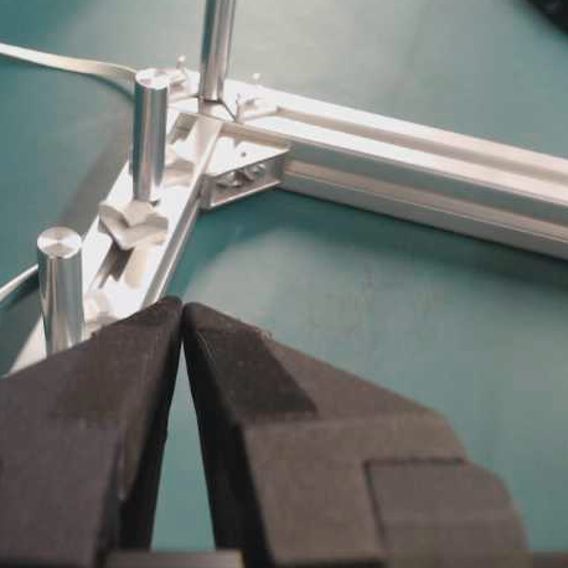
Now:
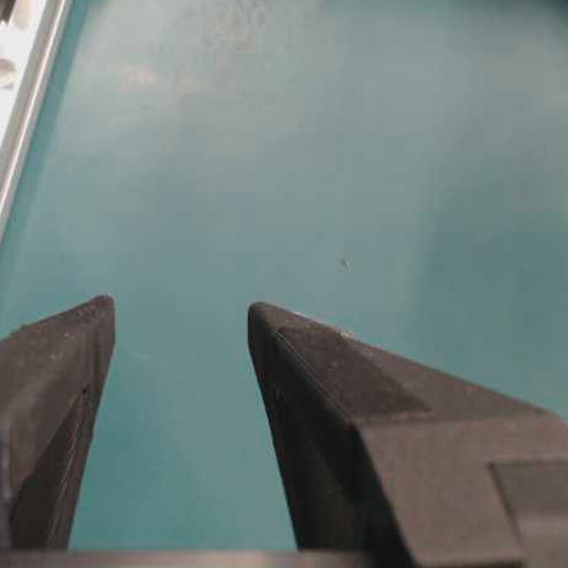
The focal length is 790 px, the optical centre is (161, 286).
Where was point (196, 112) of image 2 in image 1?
hidden
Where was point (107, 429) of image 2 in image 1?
out of view
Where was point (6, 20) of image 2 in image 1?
[116, 276]
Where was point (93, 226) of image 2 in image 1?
[175, 506]
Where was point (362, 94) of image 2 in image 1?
[472, 402]
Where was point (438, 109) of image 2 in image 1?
[554, 429]
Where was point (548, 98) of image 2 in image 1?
out of view
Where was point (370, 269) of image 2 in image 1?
out of view
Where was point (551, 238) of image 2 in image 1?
out of view
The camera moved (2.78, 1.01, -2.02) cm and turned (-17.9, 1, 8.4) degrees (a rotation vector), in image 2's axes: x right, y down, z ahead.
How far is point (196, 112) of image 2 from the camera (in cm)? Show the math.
Same point in image 1: hidden, so can't triangulate
Depth: about 29.7 cm
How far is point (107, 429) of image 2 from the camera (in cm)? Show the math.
Same point in image 1: out of view, so can't triangulate
Depth: about 24.6 cm
